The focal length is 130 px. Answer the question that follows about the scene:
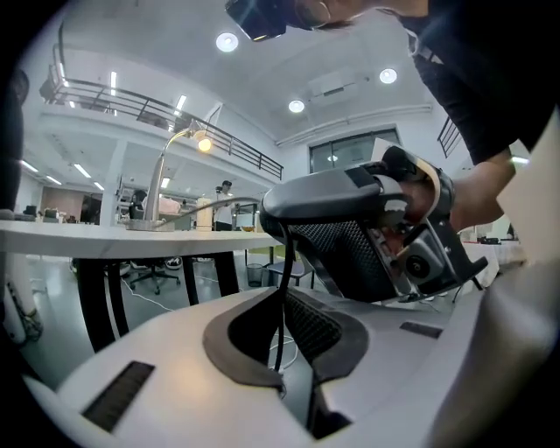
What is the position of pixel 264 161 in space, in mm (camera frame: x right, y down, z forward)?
(-564, -2307, 4612)

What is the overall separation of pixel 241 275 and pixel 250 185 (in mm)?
3185

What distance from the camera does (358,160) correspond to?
12.736ft

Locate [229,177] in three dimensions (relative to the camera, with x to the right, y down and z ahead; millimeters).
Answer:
(-1447, -1336, 3552)

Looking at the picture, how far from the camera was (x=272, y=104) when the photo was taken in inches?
144.25

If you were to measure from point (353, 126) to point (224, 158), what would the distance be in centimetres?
432.8

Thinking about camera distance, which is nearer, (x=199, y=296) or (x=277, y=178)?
(x=199, y=296)

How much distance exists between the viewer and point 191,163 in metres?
2.63

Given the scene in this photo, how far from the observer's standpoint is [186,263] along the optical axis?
0.53 metres

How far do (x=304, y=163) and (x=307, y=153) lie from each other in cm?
43.5

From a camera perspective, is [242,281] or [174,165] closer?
[242,281]

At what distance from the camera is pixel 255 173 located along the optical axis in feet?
12.90

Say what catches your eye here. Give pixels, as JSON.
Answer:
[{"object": "office chair", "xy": [157, 268]}, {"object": "lamp", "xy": [154, 194]}, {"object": "thin black cord", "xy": [283, 281]}, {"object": "white table", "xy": [79, 238]}]

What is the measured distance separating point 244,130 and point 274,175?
6.440 feet

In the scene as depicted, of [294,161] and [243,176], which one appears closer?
[243,176]

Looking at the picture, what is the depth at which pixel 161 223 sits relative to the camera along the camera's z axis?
0.28 meters

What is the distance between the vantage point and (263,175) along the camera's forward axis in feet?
13.77

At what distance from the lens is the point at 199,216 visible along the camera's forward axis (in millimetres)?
625
